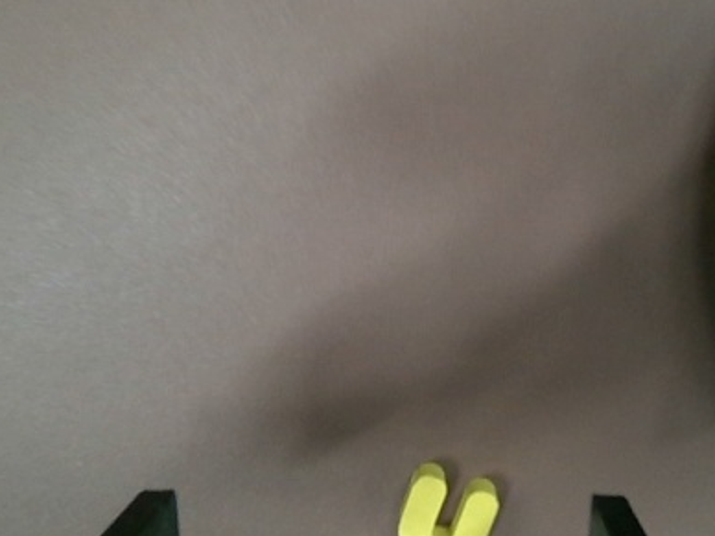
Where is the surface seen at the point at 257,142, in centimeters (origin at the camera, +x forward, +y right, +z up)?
(18.0, -2.4, 3.1)

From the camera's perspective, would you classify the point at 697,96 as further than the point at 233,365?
No

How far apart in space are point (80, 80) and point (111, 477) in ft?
0.343

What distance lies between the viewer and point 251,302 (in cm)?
18.8

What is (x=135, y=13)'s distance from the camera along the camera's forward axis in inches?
6.96

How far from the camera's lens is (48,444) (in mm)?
201

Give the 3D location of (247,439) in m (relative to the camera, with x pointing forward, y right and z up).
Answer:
(0.195, -0.029, -0.046)

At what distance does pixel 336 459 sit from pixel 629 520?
3.35 inches

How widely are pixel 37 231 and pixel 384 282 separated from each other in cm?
8.9

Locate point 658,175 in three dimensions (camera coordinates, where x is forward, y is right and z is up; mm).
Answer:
(171, 75, 23)

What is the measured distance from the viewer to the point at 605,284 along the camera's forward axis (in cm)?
17.7

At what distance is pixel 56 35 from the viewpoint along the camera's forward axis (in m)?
0.180

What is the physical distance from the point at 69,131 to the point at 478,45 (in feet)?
0.338

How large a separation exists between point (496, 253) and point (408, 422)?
0.167ft

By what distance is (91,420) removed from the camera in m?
0.198

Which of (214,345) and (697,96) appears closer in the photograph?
(697,96)

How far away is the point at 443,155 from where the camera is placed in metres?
0.176

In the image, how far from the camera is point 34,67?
0.596ft

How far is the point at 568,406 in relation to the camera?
0.606 feet

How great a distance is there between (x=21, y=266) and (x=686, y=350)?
6.81 inches
